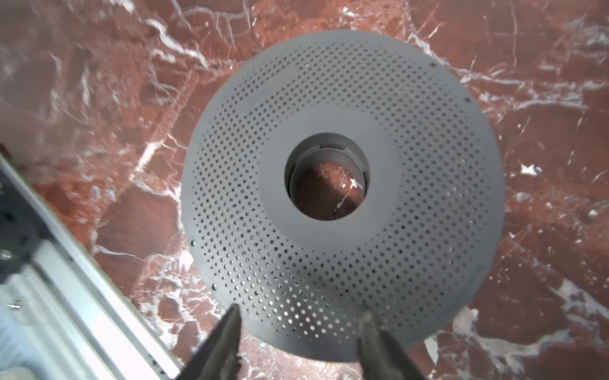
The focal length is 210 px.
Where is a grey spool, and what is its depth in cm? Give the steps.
Location: (402, 259)
Edges: (186, 235), (499, 154)
Apparent span = sqrt((499 - 186)^2 + (235 - 154)^2) = 323 px
Actual span: about 19.8 cm
Depth = focal length * actual span / apparent span = 210 * 19.8 / 323 = 12.9 cm
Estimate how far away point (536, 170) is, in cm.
18.1
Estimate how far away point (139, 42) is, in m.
0.268
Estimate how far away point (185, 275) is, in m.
0.207
